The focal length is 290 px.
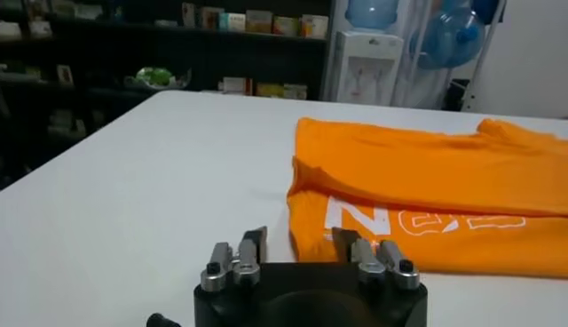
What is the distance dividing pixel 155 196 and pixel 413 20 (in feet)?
5.845

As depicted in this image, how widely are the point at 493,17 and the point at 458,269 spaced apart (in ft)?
5.439

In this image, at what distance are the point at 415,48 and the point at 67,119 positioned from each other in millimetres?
2204

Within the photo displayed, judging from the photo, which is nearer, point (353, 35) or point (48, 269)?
point (48, 269)

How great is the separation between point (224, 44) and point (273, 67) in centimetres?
32.6

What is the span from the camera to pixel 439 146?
0.435 metres

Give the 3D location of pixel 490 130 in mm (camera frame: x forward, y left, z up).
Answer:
(486, -343, 60)

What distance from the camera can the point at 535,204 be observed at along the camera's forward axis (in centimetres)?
31.1

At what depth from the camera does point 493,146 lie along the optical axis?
439mm

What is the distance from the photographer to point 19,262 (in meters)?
0.204

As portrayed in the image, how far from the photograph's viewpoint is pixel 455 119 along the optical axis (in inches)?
22.65

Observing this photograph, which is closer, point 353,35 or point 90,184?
point 90,184

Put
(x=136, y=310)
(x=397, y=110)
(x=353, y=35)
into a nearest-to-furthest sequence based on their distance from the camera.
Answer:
(x=136, y=310), (x=397, y=110), (x=353, y=35)

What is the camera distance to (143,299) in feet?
0.606

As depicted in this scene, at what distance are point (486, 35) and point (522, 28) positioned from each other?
53.2 centimetres

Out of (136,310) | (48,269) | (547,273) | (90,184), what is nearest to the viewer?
(136,310)

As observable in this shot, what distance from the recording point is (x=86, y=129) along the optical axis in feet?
5.564

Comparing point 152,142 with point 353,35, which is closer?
point 152,142

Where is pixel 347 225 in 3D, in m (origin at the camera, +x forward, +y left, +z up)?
(0.263, -0.055, -0.053)

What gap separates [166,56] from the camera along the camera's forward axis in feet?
5.992

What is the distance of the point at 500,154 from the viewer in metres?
0.428

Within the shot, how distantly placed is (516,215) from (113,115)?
2.207 metres

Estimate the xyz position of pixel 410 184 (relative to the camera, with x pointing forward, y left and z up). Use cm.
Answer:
(33.5, -14.2, -2.1)
